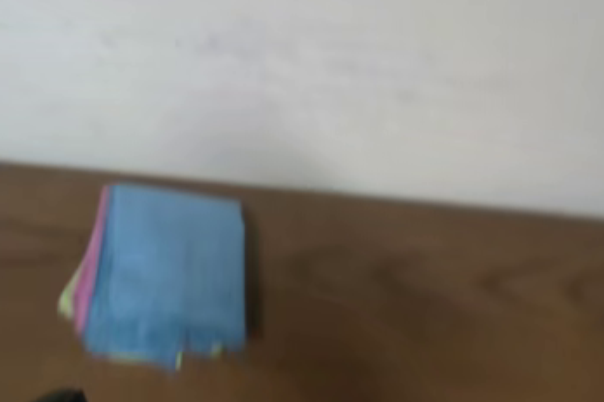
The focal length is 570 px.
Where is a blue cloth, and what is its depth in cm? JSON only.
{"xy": [170, 279], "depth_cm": 43.4}
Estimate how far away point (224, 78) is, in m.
0.572
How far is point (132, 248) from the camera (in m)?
0.442
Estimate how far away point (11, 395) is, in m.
0.455
